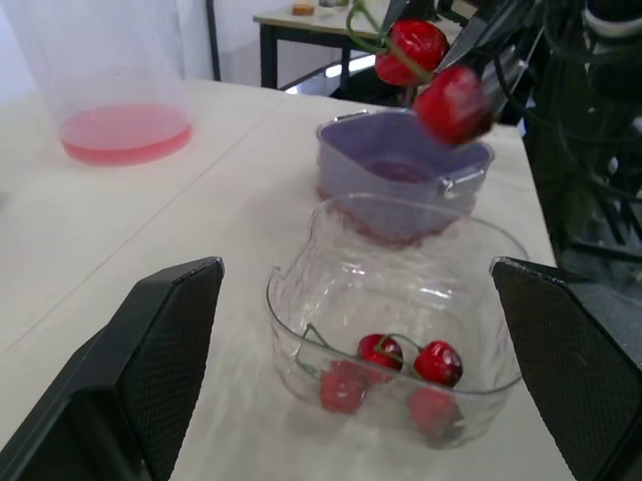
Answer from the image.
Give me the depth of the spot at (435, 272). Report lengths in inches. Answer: about 13.9 in
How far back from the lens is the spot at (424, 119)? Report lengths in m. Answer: about 0.156 m
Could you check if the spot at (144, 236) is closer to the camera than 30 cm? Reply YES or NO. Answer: NO
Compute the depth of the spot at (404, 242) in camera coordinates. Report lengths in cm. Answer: about 37.7 cm
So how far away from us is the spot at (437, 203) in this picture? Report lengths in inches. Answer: about 14.3 in
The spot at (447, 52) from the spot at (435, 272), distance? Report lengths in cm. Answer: about 22.1 cm
